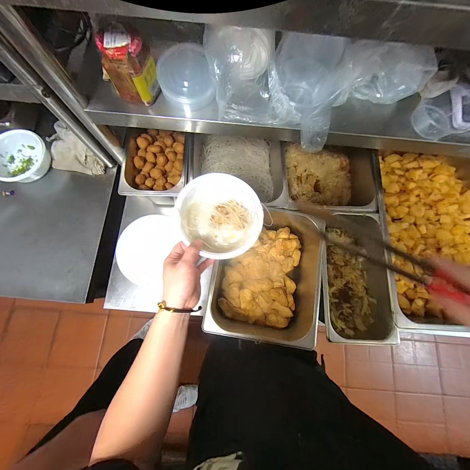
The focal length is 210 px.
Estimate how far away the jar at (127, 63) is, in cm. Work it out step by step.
Endpoints: (100, 27), (152, 104)
Real size ≈ 16.8 cm
Apparent size = √((152 − 100)² + (104 − 27)²) = 93 px
Distance = focal length × real size ÷ apparent size = 210 × 16.8 ÷ 93 = 37.9 cm
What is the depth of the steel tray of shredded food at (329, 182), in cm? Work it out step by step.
Endpoints: (285, 175), (374, 180)
Real size ≈ 26.6 cm
Apparent size = √((374 − 285)² + (180 − 175)²) = 89 px
Distance = focal length × real size ÷ apparent size = 210 × 26.6 ÷ 89 = 62.8 cm
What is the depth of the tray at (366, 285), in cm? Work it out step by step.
Endpoints: (334, 248), (334, 343)
Real size ≈ 25.1 cm
Apparent size = 343 − 248 = 95 px
Distance = focal length × real size ÷ apparent size = 210 × 25.1 ÷ 95 = 55.5 cm
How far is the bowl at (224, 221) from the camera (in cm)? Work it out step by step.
Endpoints: (175, 216), (264, 216)
Real size ≈ 18.2 cm
Apparent size = 264 − 175 = 89 px
Distance = focal length × real size ÷ apparent size = 210 × 18.2 ÷ 89 = 42.9 cm
